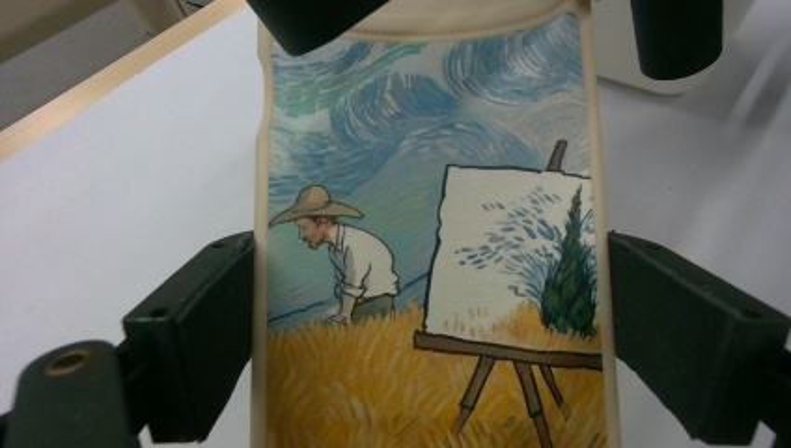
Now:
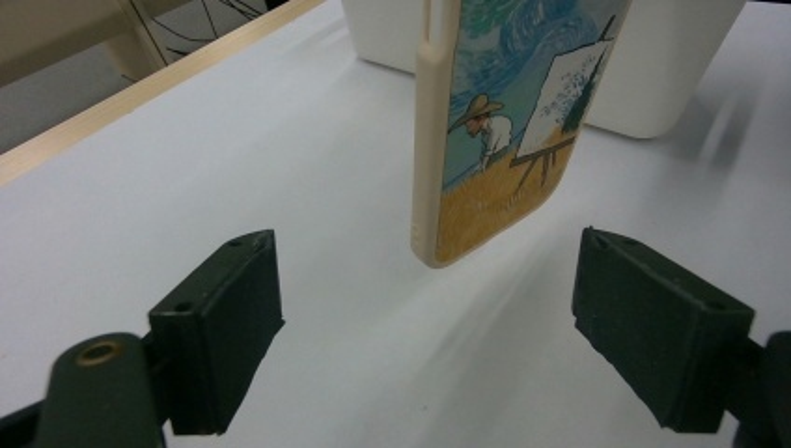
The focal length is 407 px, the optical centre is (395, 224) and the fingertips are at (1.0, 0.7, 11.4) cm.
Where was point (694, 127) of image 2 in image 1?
[729, 79]
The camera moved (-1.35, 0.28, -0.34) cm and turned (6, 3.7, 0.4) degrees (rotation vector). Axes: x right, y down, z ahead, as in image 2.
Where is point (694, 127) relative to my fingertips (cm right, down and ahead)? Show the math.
In image 1: (729, 79)
Lens distortion: small
Corrected for the turn = (729, 79) rotated by (-6, -3.7, -0.4) degrees = (677, 129)
Shift in x = 677 - 694 = -17 px
Pixels from centre = 677 - 395 = 282 px
Depth = (focal length * move right - pixels from centre * move ahead) / shift = (407 * (-1.35) - 282 * (-0.34)) / (-17) = (-549.45 - (-95.88)) / (-17) = -453.57 / (-17) = 26.7 cm
Right of the camera ≈ 19.9 cm
Down from the camera ≈ -6.4 cm
Offset = (right, down, depth) - fingertips = (19.9, -6.4, 26.7) - (1.0, 0.7, 11.4) = (18.9, -7.1, 15.3) cm
Would the fingertips close on that exact spot? no
